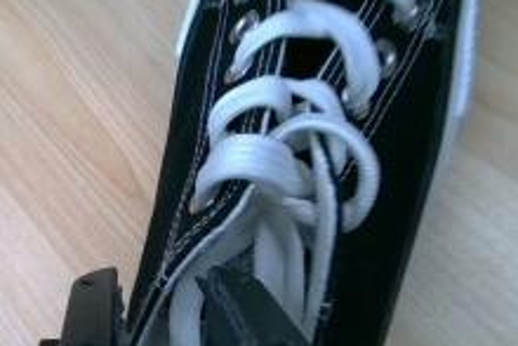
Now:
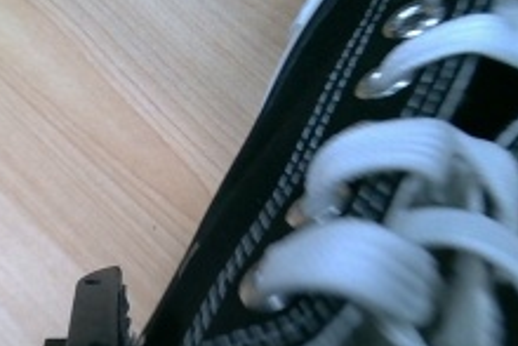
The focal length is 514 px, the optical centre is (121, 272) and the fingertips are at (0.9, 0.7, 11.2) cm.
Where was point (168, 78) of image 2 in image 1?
[111, 79]
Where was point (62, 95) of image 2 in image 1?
[31, 85]
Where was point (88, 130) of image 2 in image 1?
[47, 112]
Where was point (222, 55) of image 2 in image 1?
[152, 65]
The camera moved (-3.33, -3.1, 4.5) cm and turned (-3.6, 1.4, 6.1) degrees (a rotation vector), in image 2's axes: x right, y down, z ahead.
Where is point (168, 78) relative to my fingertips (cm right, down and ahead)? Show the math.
Same point in image 1: (111, 79)
Lens distortion: small
With the camera's turn undone = (111, 79) rotated by (3.6, -1.4, -6.1) degrees = (75, 44)
Parallax in x = 75 − 168 = -93 px
Pixels from centre = 75 − 121 = -46 px
Depth = (focal length × move right − pixels from centre × move ahead) ÷ parallax = (514 × (-3.33) − (-46) × 4.5) ÷ (-93) = (-1711.62 − (-207)) ÷ (-93) = -1504.62 ÷ (-93) = 16.2 cm
Right of the camera = (x − centre x) × depth ÷ focal length = (168 − 121) × 16.2 ÷ 514 = 1.5 cm
Down from the camera = (y − centre y) × depth ÷ focal length = (78 − 272) × 16.2 ÷ 514 = -6.1 cm
From the fingertips = (right, down, depth) − fingertips = (1.5, -6.1, 16.2) − (0.9, 0.7, 11.2) = (0.6, -6.8, 5.0) cm
Is that point where the fingertips would close? no
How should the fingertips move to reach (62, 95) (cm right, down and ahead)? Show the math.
Same point in image 1: (31, 85)
Lens distortion: small
With the camera's turn undone = (31, 85) rotated by (3.6, -1.4, -6.1) degrees = (-6, 58)
Parallax in x = -6 − 62 = -68 px
Pixels from centre = -6 − 121 = -127 px
Depth = (focal length × move right − pixels from centre × move ahead) ÷ parallax = (514 × (-3.33) − (-127) × 4.5) ÷ (-68) = (-1711.62 − (-571.5)) ÷ (-68) = -1140.12 ÷ (-68) = 16.8 cm
Right of the camera = (x − centre x) × depth ÷ focal length = (62 − 121) × 16.8 ÷ 514 = -1.9 cm
Down from the camera = (y − centre y) × depth ÷ focal length = (95 − 272) × 16.8 ÷ 514 = -5.8 cm
From the fingertips = (right, down, depth) − fingertips = (-1.9, -5.8, 16.8) − (0.9, 0.7, 11.2) = (-2.8, -6.5, 5.6) cm
Is that point where the fingertips would close? no
